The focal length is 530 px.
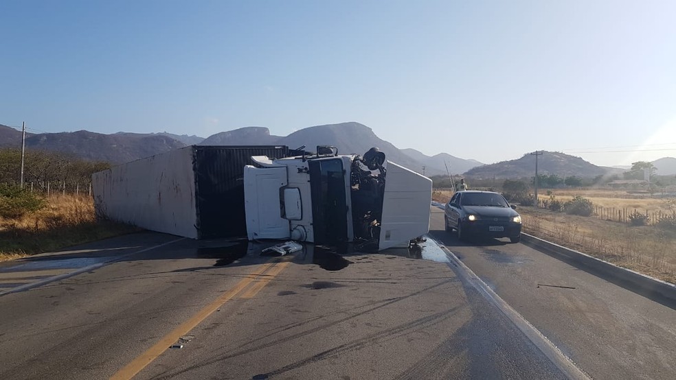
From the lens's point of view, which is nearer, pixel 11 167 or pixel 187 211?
pixel 187 211

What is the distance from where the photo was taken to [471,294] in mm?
8617

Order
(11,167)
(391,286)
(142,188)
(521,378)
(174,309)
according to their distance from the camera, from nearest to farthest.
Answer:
(521,378), (174,309), (391,286), (142,188), (11,167)

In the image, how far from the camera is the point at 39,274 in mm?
10328

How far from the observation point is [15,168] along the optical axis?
123 ft

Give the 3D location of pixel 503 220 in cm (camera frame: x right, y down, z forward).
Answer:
(508, 94, 1630)

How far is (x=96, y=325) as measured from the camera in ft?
21.6

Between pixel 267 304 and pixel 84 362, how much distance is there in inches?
116

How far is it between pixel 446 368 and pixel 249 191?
10125 mm

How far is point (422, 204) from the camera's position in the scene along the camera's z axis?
43.4ft

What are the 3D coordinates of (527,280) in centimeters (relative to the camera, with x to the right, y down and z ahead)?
(362, 172, 1012)

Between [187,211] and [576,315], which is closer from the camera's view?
[576,315]

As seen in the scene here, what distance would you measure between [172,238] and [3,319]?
10445 mm

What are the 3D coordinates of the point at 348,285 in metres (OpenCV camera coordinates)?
(0.19, 1.67, 9.30)

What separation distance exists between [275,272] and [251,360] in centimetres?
509

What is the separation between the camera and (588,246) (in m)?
15.0

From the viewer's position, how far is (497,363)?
17.5 feet

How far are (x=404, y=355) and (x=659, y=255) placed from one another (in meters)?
12.1

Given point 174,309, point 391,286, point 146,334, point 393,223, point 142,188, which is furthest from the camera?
point 142,188

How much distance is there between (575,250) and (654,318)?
7.12 metres

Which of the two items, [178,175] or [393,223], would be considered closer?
[393,223]

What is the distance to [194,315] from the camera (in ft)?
23.0

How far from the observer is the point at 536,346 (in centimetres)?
589
